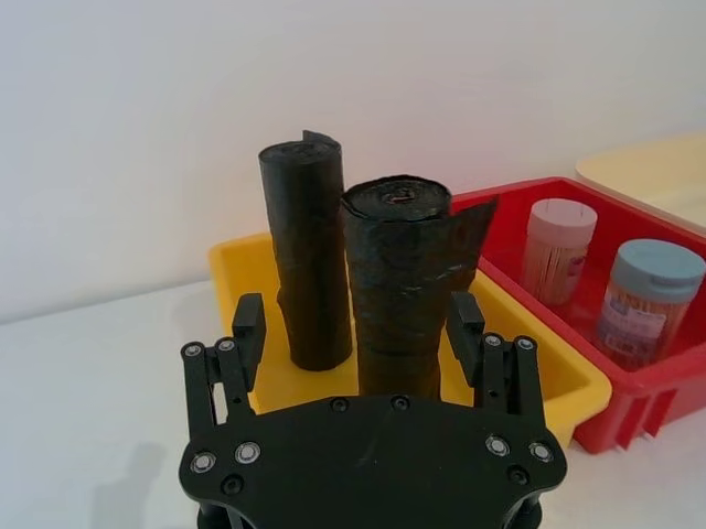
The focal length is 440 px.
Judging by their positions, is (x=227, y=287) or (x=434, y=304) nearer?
(x=434, y=304)

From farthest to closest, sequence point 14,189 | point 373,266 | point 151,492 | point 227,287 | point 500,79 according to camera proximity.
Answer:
point 500,79 → point 14,189 → point 227,287 → point 151,492 → point 373,266

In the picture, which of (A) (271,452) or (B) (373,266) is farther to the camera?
(B) (373,266)

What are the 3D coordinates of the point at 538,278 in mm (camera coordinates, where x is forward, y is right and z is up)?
(368, 157, -7)

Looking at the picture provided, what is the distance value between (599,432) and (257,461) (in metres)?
0.229

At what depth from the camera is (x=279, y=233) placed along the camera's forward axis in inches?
10.35

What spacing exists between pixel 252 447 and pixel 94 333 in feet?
1.137

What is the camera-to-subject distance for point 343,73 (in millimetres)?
399

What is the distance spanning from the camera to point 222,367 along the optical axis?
0.462ft

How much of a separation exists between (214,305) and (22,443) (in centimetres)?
17.1

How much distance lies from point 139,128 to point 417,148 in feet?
0.877

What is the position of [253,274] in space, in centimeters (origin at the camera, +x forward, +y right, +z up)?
(37.4, -8.6, -0.5)

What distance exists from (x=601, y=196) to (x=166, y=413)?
411 mm

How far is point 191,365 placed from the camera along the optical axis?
14.2cm

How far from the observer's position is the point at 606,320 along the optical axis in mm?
311

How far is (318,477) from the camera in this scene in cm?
9.4

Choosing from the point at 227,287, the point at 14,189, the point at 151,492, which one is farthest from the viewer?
the point at 14,189

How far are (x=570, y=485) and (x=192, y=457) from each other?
0.230 meters

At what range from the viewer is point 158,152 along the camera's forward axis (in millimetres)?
378

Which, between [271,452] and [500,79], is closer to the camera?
[271,452]

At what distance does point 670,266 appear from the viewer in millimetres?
276

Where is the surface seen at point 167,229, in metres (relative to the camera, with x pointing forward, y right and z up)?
(0.415, -0.178, 0.038)

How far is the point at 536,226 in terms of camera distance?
0.352 metres
